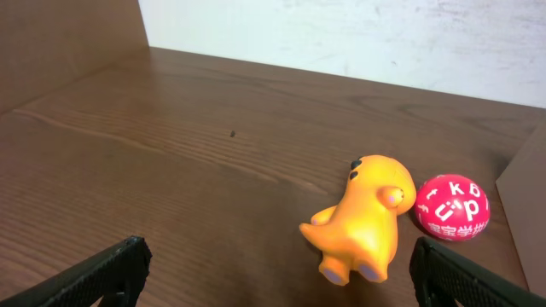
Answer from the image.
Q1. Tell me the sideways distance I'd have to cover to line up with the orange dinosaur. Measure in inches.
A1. right: 2.3 inches

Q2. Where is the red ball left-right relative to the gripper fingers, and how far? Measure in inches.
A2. right: 6.2 inches

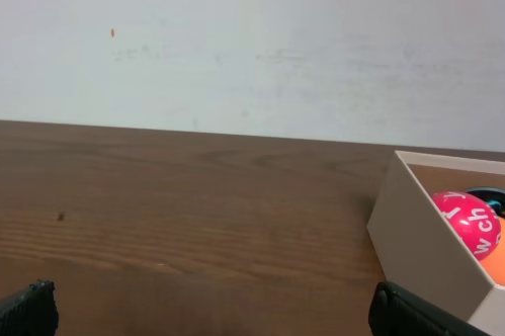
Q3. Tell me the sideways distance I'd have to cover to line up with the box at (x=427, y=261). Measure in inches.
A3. right: 6.8 inches

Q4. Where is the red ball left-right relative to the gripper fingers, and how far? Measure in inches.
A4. right: 8.2 inches

